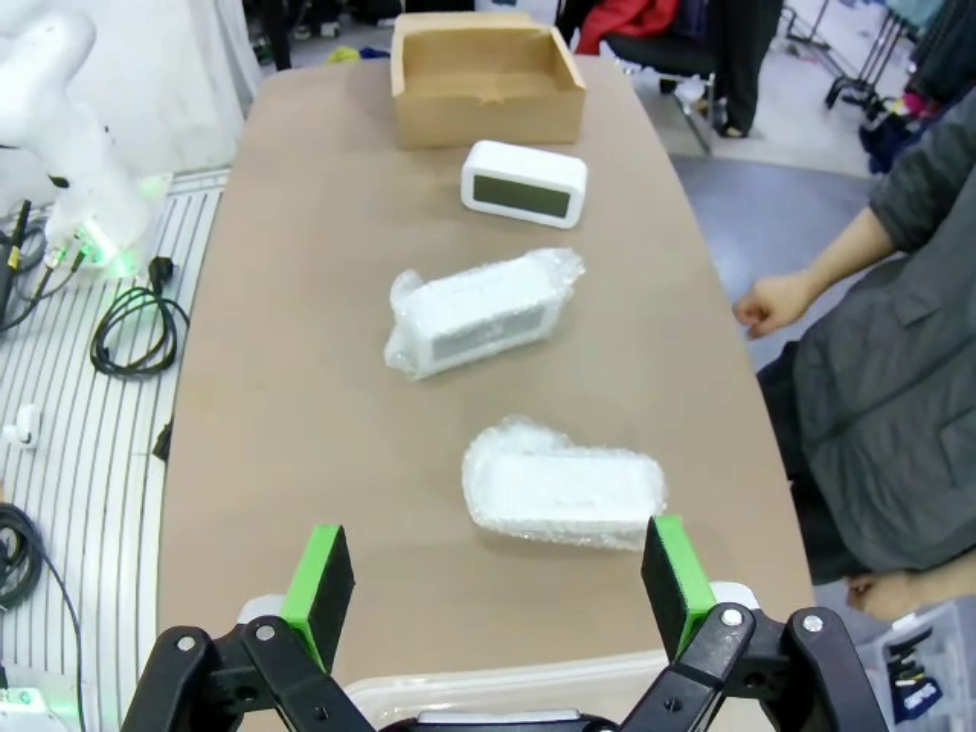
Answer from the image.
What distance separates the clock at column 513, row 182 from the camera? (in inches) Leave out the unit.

22.8

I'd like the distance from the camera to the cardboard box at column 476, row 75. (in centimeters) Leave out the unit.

77.1

